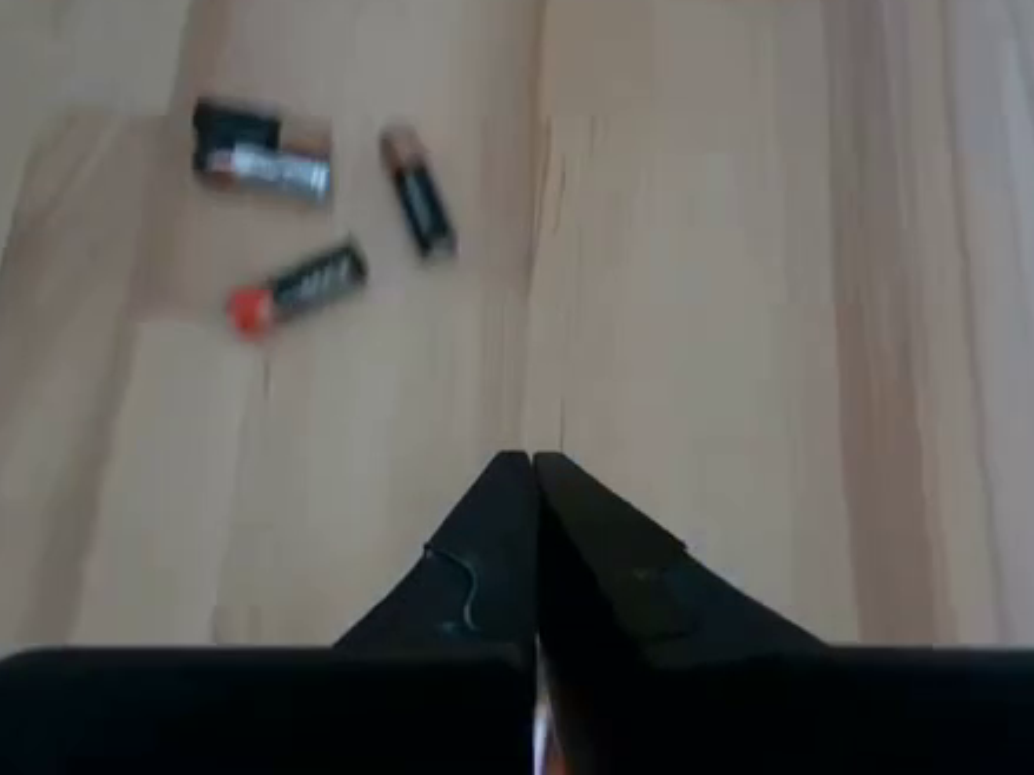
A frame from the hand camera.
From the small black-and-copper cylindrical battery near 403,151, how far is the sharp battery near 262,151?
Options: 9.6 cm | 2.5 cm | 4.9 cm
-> 4.9 cm
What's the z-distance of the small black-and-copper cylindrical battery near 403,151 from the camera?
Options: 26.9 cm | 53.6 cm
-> 26.9 cm
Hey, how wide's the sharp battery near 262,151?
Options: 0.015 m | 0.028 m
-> 0.028 m
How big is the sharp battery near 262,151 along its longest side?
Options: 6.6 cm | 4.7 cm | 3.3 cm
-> 4.7 cm
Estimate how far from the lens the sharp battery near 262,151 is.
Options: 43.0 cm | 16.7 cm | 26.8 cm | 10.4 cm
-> 26.8 cm
